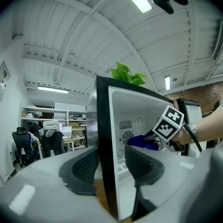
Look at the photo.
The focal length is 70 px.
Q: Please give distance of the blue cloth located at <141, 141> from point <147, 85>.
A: 338 centimetres
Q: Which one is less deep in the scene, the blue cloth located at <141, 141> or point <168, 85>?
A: the blue cloth located at <141, 141>
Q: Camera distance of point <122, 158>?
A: 20 centimetres
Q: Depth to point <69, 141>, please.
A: 168 centimetres
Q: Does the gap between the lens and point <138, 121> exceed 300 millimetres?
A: yes
